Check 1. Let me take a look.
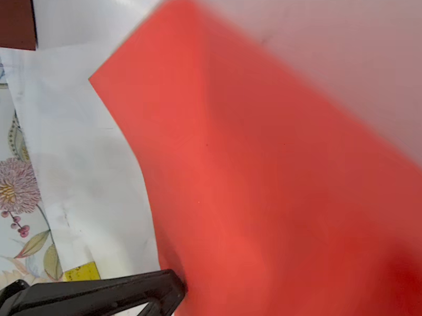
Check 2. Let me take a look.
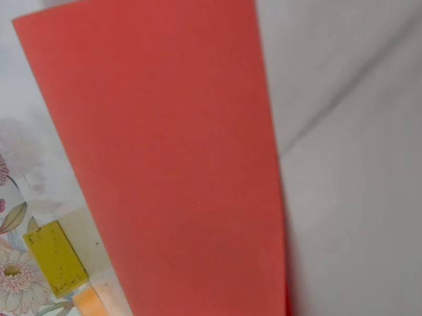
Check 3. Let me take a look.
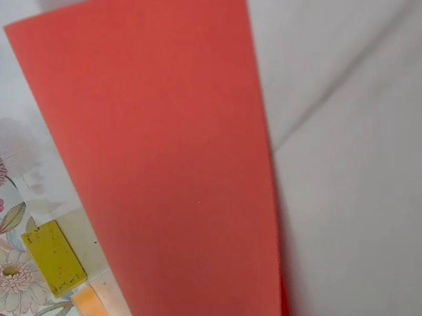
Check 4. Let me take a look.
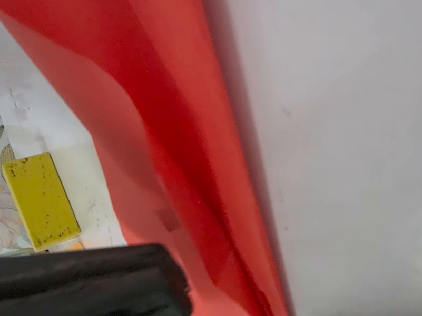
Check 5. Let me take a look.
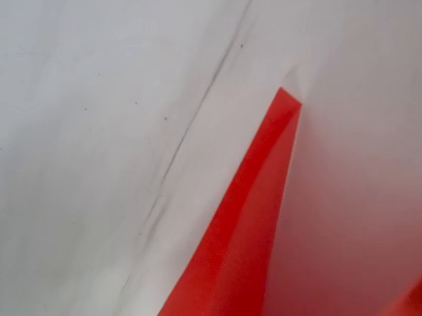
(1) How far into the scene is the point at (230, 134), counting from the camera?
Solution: 12.3 centimetres
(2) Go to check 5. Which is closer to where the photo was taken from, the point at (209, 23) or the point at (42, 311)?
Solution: the point at (209, 23)
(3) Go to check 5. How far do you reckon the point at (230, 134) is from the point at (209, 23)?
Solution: 3.4 centimetres
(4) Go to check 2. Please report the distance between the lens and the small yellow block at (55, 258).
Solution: 33.6 centimetres
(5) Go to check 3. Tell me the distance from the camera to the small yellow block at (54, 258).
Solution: 33.6 centimetres
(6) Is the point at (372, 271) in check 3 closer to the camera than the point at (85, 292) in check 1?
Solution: yes
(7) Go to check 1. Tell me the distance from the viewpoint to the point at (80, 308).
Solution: 17.5 centimetres
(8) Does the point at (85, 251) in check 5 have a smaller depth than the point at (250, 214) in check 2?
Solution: no
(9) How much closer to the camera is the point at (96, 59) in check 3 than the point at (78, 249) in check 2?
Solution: 22.5 centimetres
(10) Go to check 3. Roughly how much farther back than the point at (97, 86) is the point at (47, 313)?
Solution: 57.3 centimetres
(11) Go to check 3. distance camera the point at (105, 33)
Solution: 8.2 centimetres
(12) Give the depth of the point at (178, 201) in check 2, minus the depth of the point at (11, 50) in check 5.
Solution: -8.8 centimetres
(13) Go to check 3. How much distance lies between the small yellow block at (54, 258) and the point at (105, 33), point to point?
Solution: 30.1 centimetres
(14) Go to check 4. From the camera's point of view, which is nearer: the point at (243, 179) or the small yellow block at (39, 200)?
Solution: the point at (243, 179)
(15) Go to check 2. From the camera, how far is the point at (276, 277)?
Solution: 6.6 centimetres
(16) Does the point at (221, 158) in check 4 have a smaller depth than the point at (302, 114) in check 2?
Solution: no
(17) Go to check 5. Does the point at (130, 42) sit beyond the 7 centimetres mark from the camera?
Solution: yes
